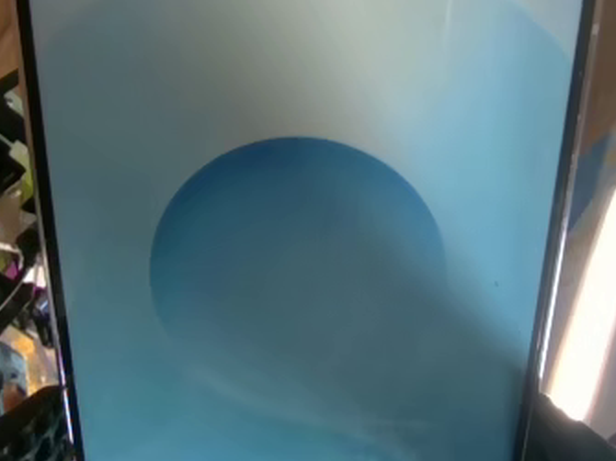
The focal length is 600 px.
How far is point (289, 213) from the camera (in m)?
0.080
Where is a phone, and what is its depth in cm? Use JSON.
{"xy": [304, 76], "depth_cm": 7.5}
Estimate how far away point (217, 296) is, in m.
0.084
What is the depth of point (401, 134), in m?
0.077
